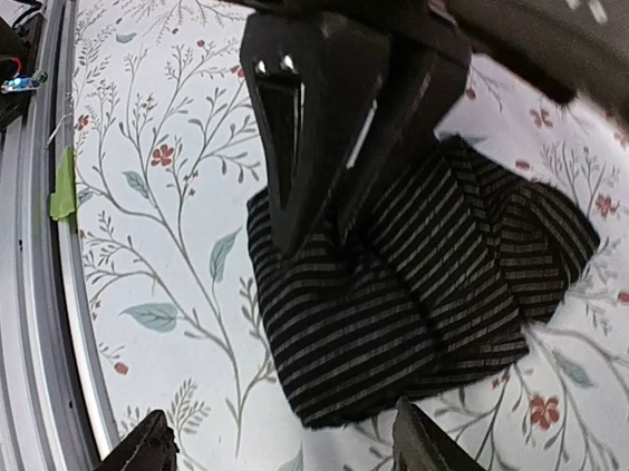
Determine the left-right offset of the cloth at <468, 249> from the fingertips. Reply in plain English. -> The lateral offset of the cloth at <468, 249> from the gripper fingertips is 6.9 centimetres right.
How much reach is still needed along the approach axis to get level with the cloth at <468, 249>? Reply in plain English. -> The axial distance from the jaws to the cloth at <468, 249> is 5.1 centimetres.
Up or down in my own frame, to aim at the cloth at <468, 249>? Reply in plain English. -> Aiming the end effector at the cloth at <468, 249> requires, in the camera image, a move up.
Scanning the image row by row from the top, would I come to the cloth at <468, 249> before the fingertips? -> Yes.
